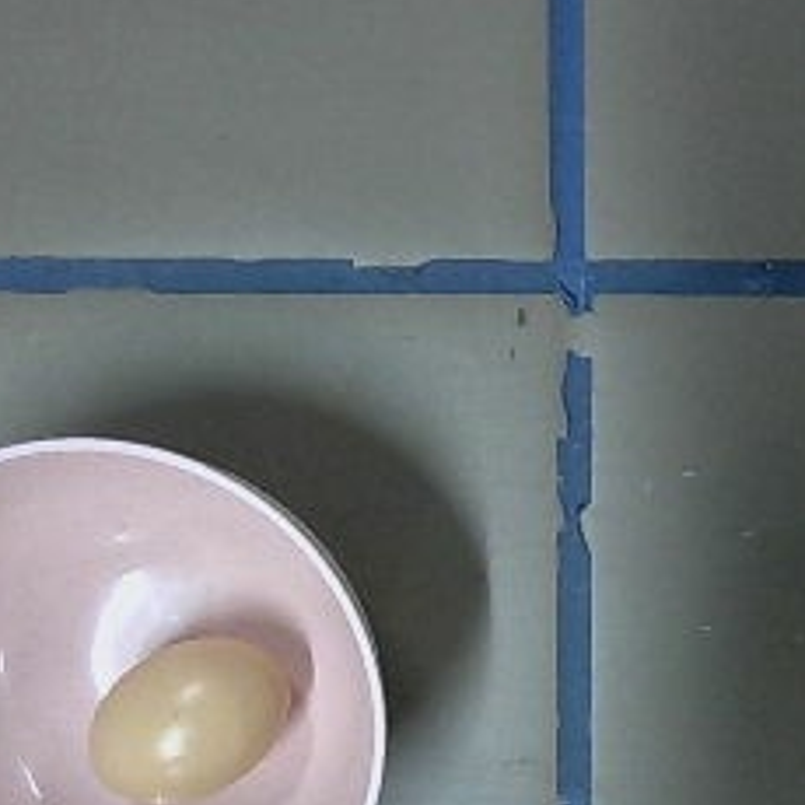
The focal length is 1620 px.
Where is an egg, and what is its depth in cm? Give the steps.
Location: (187, 722)
Edge pixels: (100, 780), (275, 663)
Span in the image = sqrt((275 - 100)**2 + (780 - 663)**2) = 211 px
Real span ~ 5.7 cm
Distance = focal length * real span / span in the image = 1620 * 5.7 / 211 = 43.8 cm
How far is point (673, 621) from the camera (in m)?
0.480
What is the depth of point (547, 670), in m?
0.483
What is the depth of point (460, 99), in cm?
45.9
